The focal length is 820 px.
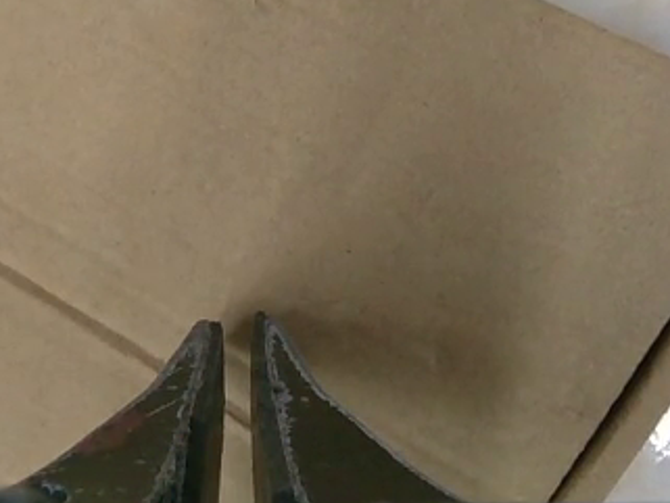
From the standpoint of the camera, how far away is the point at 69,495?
0.073 metres

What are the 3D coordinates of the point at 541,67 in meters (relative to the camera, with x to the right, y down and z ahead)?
(0.032, -0.029, 0.132)

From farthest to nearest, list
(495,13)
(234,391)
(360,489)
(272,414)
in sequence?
(234,391), (495,13), (272,414), (360,489)

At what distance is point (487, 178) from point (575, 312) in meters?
0.026

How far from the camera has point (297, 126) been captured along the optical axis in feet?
0.465

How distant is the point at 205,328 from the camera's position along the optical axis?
136 mm

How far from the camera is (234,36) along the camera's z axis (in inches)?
5.57

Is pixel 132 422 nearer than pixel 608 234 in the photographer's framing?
Yes

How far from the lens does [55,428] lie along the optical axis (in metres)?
0.161

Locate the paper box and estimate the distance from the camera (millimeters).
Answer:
(282, 113), 142 millimeters

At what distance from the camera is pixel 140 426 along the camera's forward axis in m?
0.093

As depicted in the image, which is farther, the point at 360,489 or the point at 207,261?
the point at 207,261

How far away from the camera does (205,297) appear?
151mm

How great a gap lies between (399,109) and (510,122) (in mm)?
18

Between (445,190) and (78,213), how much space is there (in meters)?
0.070

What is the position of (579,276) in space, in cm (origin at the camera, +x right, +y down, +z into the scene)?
(3.9, 0.4, 13.5)

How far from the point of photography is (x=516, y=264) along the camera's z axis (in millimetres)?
137

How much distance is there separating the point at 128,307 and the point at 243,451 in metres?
0.035
